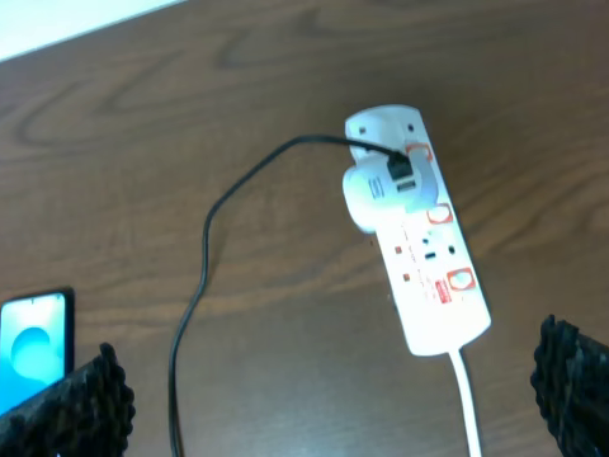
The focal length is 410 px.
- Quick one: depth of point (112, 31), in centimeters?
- 46.5 centimeters
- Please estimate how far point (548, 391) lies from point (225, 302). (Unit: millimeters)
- 313 millimeters
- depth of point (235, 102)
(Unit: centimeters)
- 41.3 centimeters
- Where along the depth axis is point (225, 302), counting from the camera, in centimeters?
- 36.9 centimeters
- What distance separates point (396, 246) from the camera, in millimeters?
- 324 millimeters
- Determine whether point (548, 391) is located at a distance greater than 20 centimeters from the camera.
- No
